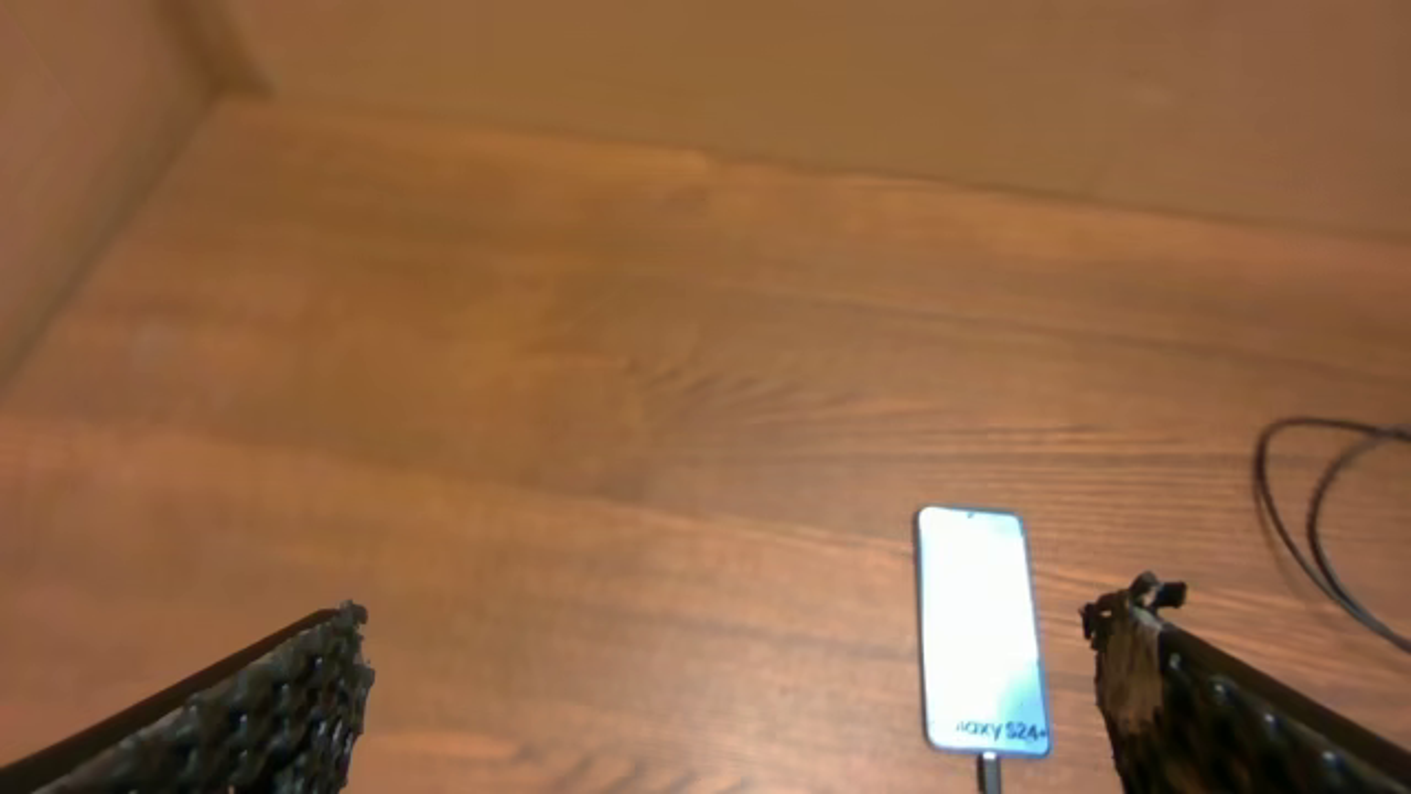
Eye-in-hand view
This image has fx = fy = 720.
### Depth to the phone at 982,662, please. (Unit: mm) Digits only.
463

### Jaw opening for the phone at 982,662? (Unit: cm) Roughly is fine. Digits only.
8

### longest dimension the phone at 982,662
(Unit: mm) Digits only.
157

